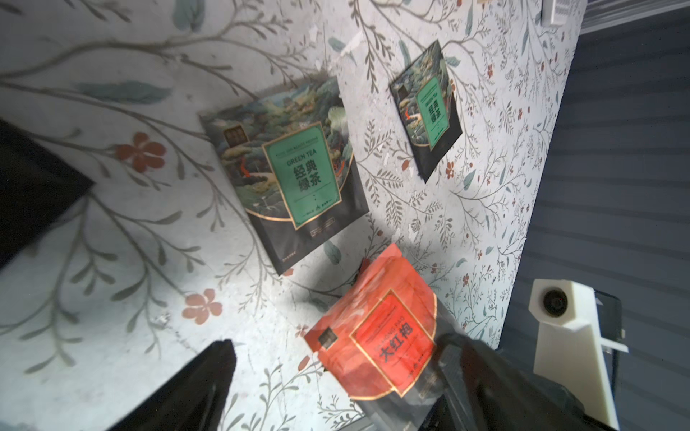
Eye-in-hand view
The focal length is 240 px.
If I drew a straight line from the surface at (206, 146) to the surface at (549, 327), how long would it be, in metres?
0.267m
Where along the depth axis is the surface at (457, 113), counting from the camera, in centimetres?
24.6cm
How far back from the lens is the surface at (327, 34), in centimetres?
14.4cm
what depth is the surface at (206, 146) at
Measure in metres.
0.114m
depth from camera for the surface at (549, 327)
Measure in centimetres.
19.2cm
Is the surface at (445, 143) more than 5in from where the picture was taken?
Yes
